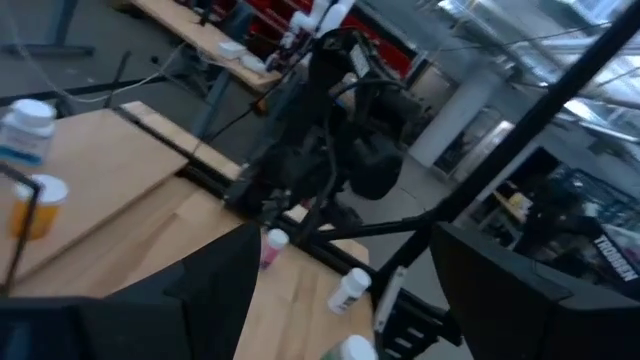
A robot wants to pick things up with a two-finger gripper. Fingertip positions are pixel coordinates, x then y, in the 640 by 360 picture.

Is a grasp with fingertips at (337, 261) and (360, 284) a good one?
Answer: No

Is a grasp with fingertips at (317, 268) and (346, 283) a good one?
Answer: No

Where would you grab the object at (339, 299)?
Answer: [[340, 274], [364, 298]]

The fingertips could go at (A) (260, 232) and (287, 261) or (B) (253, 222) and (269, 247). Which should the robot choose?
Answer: A

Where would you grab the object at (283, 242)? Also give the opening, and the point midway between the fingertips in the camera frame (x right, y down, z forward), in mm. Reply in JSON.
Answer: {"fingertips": [[259, 238], [283, 256]], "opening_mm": 58, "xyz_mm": [-98, 123, 624]}

